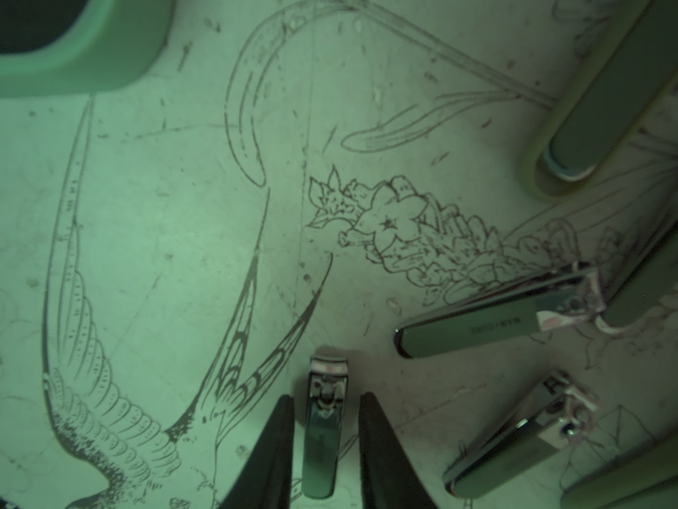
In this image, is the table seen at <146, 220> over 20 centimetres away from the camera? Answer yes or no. no
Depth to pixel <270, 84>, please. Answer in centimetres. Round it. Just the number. 8
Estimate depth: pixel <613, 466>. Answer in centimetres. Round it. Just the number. 11
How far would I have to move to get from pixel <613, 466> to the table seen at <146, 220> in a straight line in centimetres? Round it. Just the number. 18
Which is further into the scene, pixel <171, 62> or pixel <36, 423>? pixel <36, 423>
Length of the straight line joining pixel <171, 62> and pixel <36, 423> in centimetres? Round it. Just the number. 13
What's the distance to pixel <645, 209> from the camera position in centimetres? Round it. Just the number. 8
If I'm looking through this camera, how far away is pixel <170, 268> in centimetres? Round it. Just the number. 9
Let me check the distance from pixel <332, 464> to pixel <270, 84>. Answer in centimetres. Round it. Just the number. 11
